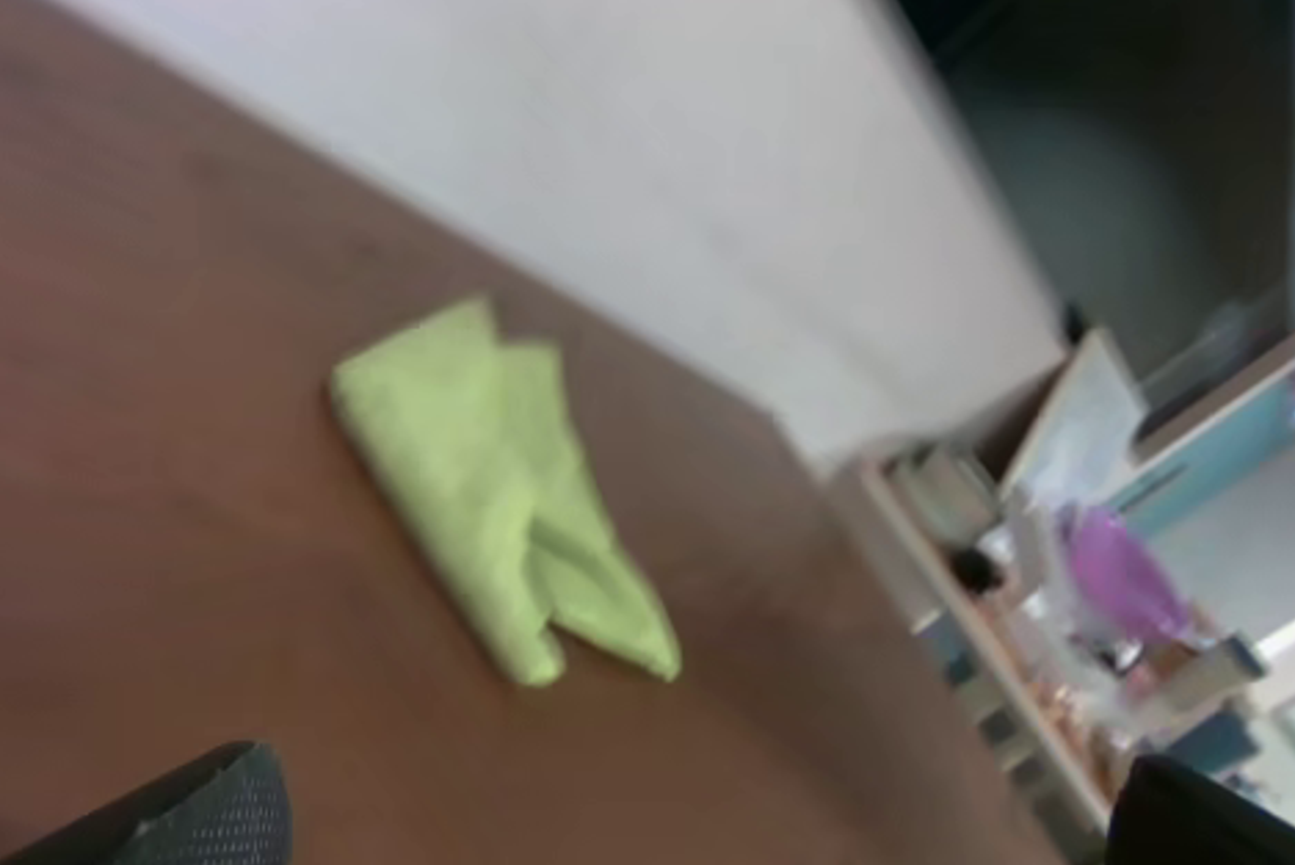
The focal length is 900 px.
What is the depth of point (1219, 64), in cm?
110.6
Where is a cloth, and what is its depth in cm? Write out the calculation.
Position in the image: (448, 399)
Opposite edges: (417, 323), (570, 630)
Size in pixels = √((570 − 417)² + (630 − 323)²) = 343 px
Actual size ≈ 18.8 cm
Depth = focal length × actual size ÷ size in pixels = 900 × 18.8 ÷ 343 = 49.3 cm
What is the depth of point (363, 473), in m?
0.413
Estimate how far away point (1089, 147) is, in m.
1.108
